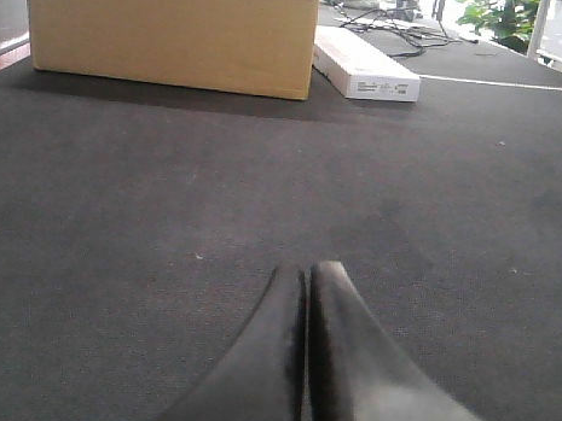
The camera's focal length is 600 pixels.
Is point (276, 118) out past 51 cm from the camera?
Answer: yes
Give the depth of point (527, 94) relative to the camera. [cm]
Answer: 123.9 cm
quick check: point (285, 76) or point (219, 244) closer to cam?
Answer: point (219, 244)
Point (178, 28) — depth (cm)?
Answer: 93.3 cm
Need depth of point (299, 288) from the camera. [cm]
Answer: 10.4 cm
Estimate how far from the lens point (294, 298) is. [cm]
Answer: 10.5 cm
